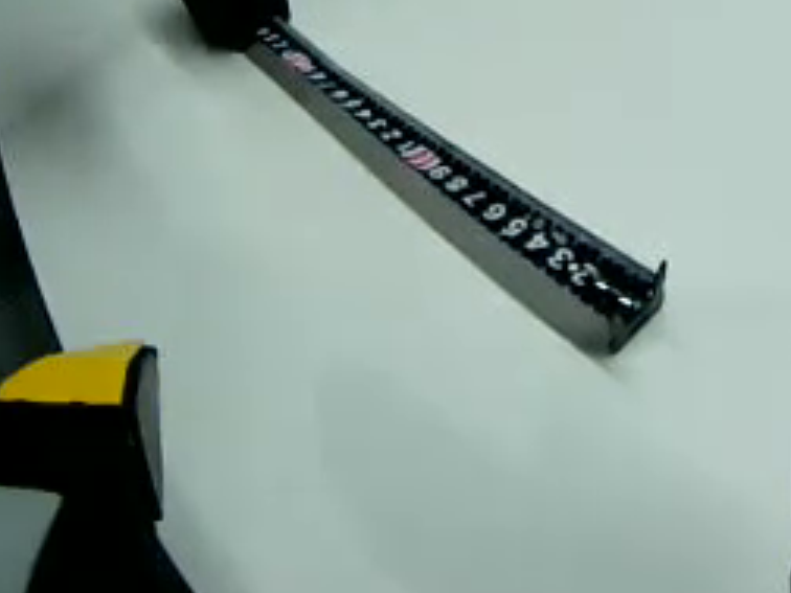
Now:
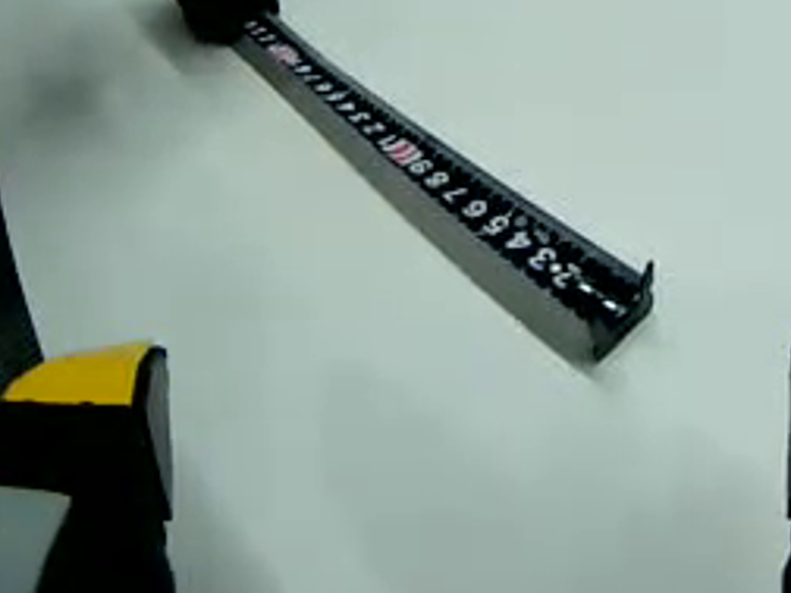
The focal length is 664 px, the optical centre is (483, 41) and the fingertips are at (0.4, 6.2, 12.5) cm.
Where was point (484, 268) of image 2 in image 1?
[503, 266]
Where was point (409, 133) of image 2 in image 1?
[427, 139]
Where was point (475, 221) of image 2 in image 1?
[495, 223]
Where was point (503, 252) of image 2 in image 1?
[522, 252]
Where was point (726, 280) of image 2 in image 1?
[736, 281]
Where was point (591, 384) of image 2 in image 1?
[606, 376]
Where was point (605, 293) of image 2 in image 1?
[620, 290]
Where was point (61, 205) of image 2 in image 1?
[72, 206]
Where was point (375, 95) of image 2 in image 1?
[391, 103]
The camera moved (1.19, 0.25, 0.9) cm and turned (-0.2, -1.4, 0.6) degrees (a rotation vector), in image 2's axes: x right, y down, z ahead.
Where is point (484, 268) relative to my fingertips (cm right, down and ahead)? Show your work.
Same point in image 1: (503, 266)
Lens distortion: small
Corrected for the turn = (503, 266) rotated by (0.2, 1.4, -0.6) degrees = (522, 263)
Parallax in x = 522 − 484 = 38 px
Pixels from centre = 522 − 483 = 39 px
Depth = (focal length × move right − pixels from centre × move ahead) / parallax = (664 × 1.19 − 39 × 0.9) / 38 = (790.16 − 35.1) / 38 = 755.06 / 38 = 19.9 cm
Right of the camera ≈ 0.1 cm
Down from the camera ≈ 7.1 cm
Offset = (right, down, depth) − fingertips = (0.1, 7.1, 19.9) − (0.4, 6.2, 12.5) = (-0.3, 0.9, 7.4) cm
If I closed now, would that point be between the fingertips? no
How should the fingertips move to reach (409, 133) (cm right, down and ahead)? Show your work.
Same point in image 1: (427, 139)
Lens distortion: small
Corrected for the turn = (427, 139) rotated by (0.2, 1.4, -0.6) degrees = (444, 137)
Parallax in x = 444 − 409 = 35 px
Pixels from centre = 444 − 483 = -39 px
Depth = (focal length × move right − pixels from centre × move ahead) / parallax = (664 × 1.19 − (-39) × 0.9) / 35 = (790.16 − (-35.1)) / 35 = 825.26 / 35 = 23.6 cm
Right of the camera = (x − centre x) × depth / focal length = (409 − 483) × 23.6 / 664 = -2.6 cm
Down from the camera = (y − centre y) × depth / focal length = (133 − 41) × 23.6 / 664 = 3.3 cm
Offset = (right, down, depth) − fingertips = (-2.6, 3.3, 23.6) − (0.4, 6.2, 12.5) = (-3.0, -2.9, 11.1) cm
If I closed now, would that point be between the fingertips? no
